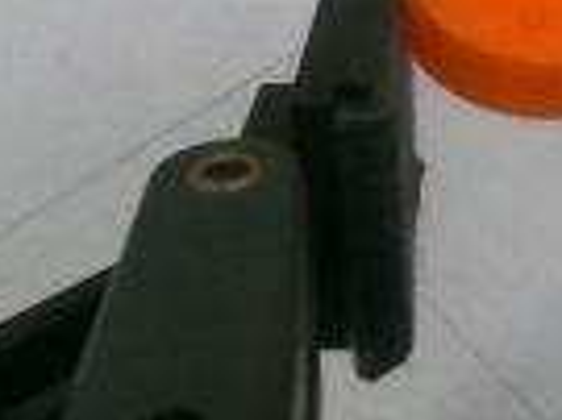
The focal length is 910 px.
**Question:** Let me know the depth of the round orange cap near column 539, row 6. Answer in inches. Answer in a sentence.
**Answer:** The round orange cap near column 539, row 6 has a depth from the camera of 4.1 in.

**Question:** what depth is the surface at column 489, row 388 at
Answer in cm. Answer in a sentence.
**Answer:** From the lens, the surface at column 489, row 388 is about 15.5 cm away.

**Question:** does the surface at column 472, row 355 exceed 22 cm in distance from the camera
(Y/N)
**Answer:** N

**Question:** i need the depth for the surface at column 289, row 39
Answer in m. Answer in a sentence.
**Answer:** From where the picture was taken, the surface at column 289, row 39 is about 0.198 m away.

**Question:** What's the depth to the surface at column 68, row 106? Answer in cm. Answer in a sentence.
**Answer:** The surface at column 68, row 106 is at a depth of 19.2 cm.

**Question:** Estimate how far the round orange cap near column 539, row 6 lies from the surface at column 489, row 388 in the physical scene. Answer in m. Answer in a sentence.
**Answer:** The round orange cap near column 539, row 6 lies at a distance from the surface at column 489, row 388 of about 0.075 m.

